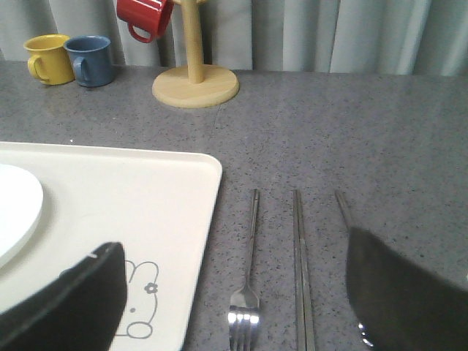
the thin shiny metal handle at <256, 194> less than 70 centimeters from the end effector fingertips
True or false? Answer: true
